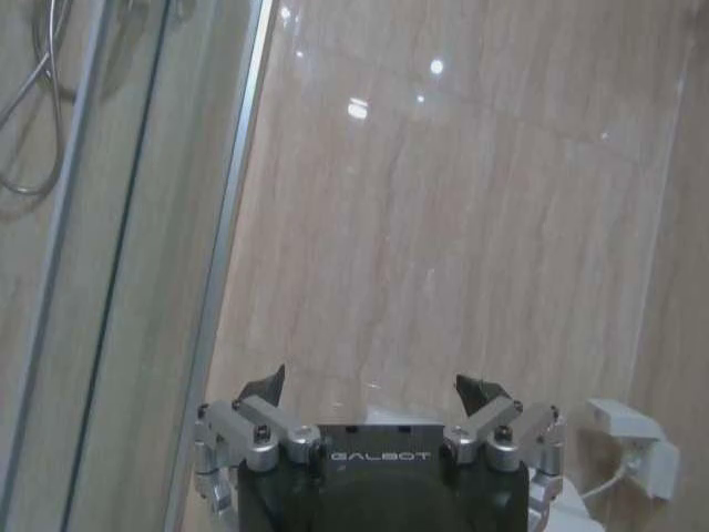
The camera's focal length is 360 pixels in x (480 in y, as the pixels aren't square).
(1) Okay, how far behind the spot at (129, 261) does the spot at (666, 196) sit, in cm? Use a full sentence.
Solution: The depth offset of the spot at (666, 196) relative to the spot at (129, 261) is 42 centimetres.
(2) Okay, how far behind the spot at (72, 284) does the spot at (341, 154) sit, in cm? Use a full sentence.
Solution: The depth offset of the spot at (341, 154) relative to the spot at (72, 284) is 49 centimetres.
(3) Okay, how far behind the spot at (198, 41) does the spot at (314, 181) sit, in cm? Use a full sentence.
Solution: The depth offset of the spot at (314, 181) relative to the spot at (198, 41) is 29 centimetres.
(4) What is the Euclidean distance between the spot at (72, 284) and the spot at (341, 154), in cm? Use a full sentence.
Solution: A string stretched from the spot at (72, 284) to the spot at (341, 154) would measure 61 centimetres.
(5) Determine the distance from the spot at (129, 261) to the spot at (94, 94). Answer in cm. Use a full sentence.
Solution: From the spot at (129, 261) to the spot at (94, 94) it is 17 centimetres.
(6) How far away does the spot at (94, 94) sit from the point where this was shot, in cm? Use a full sentence.
Solution: Seen from the camera, the spot at (94, 94) lies at a depth of 43 centimetres.
